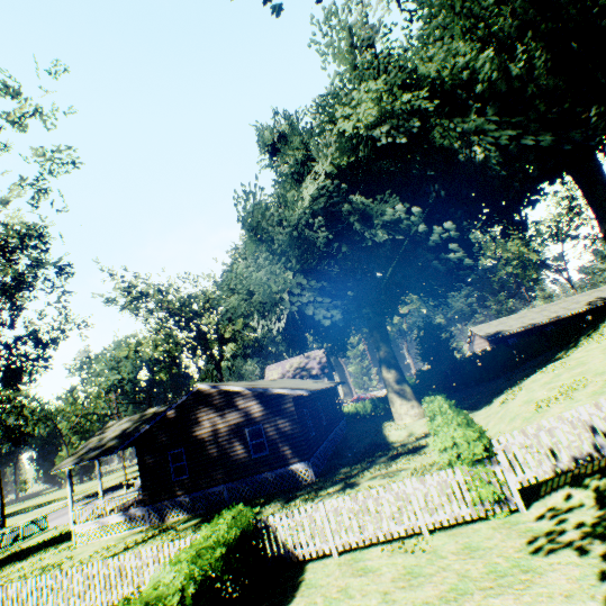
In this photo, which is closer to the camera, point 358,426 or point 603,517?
point 603,517

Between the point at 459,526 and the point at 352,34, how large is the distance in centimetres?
2435

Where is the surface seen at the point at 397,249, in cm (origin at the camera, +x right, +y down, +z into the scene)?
(517, -300, 1977)

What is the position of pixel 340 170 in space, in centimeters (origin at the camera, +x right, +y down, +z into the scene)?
(207, -750, 1993)

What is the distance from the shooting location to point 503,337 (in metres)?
50.6

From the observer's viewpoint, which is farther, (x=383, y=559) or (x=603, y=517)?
(x=383, y=559)

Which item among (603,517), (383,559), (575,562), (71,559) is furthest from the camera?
(71,559)

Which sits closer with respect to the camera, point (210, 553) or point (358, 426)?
point (210, 553)

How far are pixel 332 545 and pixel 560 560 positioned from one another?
5.40 m

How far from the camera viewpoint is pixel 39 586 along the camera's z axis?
11.8 m

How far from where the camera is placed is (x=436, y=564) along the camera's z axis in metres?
8.46

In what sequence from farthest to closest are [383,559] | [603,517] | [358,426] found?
[358,426] > [383,559] > [603,517]

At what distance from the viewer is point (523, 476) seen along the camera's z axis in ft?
31.9

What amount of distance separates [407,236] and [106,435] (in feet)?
79.3

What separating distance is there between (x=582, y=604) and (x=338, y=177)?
18428 mm

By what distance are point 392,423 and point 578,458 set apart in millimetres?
19844

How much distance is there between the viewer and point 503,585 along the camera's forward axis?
7.14m

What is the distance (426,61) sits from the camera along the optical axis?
23022 millimetres

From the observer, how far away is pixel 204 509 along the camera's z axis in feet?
67.6

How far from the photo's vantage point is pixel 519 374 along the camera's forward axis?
28.8 metres

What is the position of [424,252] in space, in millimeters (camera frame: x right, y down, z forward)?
(6577, -2791, 19614)

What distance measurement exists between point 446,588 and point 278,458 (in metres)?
13.7

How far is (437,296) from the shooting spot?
72.8ft
